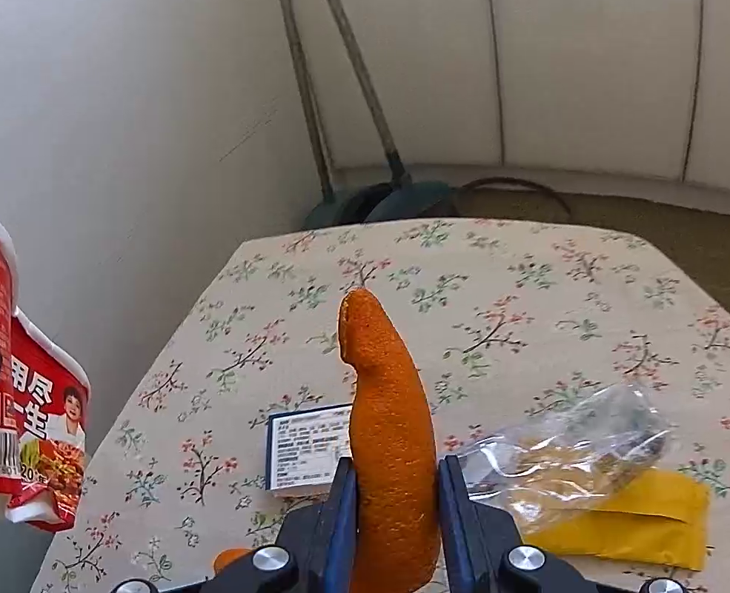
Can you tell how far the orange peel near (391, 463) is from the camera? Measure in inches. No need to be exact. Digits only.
4
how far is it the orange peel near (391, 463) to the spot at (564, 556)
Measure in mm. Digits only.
181
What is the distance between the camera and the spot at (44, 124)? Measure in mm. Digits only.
396
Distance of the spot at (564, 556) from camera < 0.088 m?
No
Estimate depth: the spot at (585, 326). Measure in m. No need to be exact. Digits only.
0.33
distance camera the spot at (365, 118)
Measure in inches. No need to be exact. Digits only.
38
